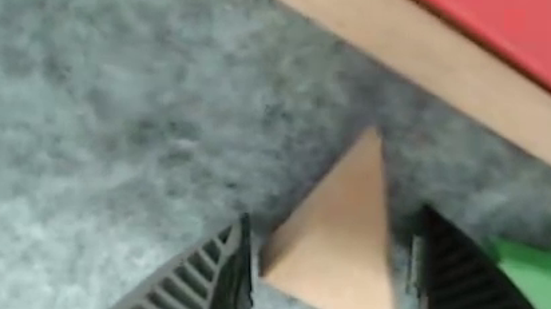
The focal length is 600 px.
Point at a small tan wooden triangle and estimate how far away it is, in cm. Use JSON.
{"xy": [325, 258], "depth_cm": 12.2}
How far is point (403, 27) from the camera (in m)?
0.10
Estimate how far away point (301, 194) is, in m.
0.13
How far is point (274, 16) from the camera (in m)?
0.11
